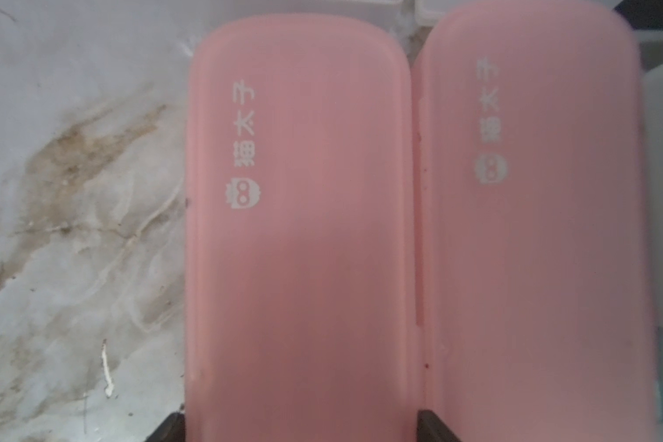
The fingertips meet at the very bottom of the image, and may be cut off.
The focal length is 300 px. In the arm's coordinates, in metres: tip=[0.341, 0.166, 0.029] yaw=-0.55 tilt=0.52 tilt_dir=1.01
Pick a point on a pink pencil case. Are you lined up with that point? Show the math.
Pink pencil case: at (534, 309)
Where the gripper would land: (303, 428)
Offset right in the image ~ 0.073 m
Offset up in the image ~ 0.036 m
Image right, in the arm's axes = (cos(yaw), sin(yaw)) = (cos(-0.55), sin(-0.55)) = (0.853, -0.523)
Image up, in the arm's axes = (-sin(yaw), cos(yaw)) = (0.523, 0.853)
Move = offset right * image right + offset up * image up = 0.073 * (0.853, -0.523) + 0.036 * (0.523, 0.853) = (0.081, -0.007) m
Goal = tip + move = (0.341, 0.166) + (0.081, -0.007) = (0.422, 0.159) m
Length of the move = sqrt(0.081**2 + (-0.007)**2) = 0.081 m
Lined up (within 0.02 m)? 0.081 >= 0.02, so no
